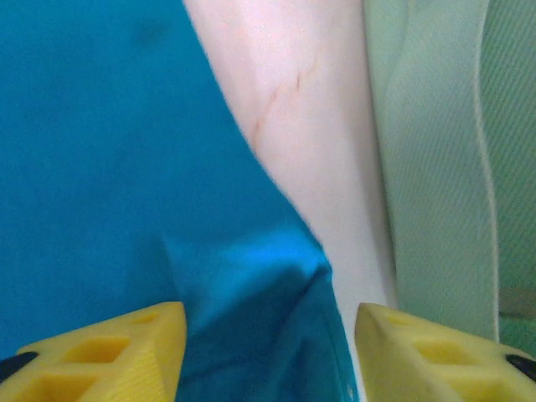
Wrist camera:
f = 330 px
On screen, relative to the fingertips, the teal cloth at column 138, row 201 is higher.
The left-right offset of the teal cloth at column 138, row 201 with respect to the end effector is 4 cm to the left.
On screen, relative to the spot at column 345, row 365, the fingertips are higher.
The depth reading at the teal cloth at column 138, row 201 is 11 cm.
